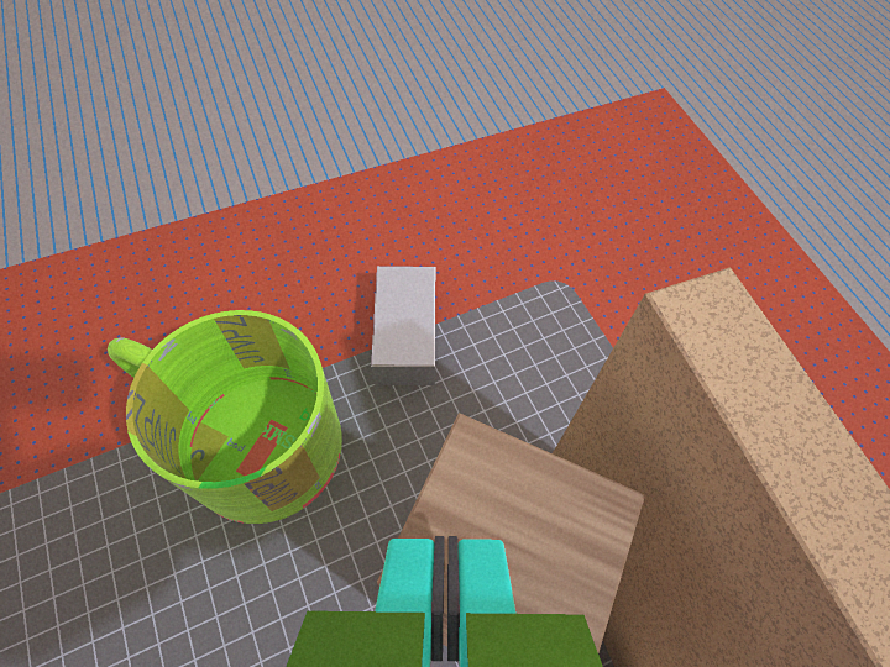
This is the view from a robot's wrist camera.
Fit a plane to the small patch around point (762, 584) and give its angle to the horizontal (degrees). 90
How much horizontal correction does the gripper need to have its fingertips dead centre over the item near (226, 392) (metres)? 0.125
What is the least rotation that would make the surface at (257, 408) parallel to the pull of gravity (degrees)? 90
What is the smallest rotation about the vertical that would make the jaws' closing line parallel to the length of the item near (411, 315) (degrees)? 89
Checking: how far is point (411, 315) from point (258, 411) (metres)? 0.100
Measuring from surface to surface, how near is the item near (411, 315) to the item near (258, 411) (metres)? 0.026
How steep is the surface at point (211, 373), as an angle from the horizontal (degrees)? 89
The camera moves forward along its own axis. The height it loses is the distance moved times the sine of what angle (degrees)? 61
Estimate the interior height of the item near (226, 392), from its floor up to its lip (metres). 0.070
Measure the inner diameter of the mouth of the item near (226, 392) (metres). 0.079
